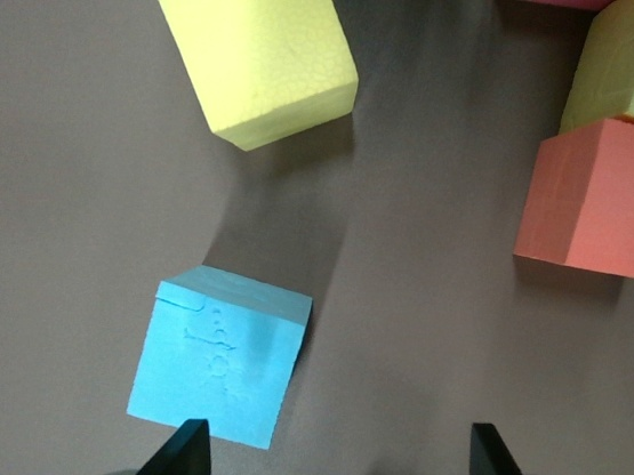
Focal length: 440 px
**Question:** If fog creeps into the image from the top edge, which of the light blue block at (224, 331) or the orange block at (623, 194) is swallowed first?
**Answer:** the orange block

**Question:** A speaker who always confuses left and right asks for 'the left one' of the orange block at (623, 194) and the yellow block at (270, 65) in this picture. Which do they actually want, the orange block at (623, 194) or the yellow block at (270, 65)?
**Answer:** the orange block

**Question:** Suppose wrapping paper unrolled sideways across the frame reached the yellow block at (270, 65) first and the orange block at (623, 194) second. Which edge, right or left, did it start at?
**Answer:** left

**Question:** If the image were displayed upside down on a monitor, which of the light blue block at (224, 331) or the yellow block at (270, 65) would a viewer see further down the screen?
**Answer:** the yellow block

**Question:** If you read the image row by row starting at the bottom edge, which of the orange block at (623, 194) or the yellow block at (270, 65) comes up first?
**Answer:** the orange block

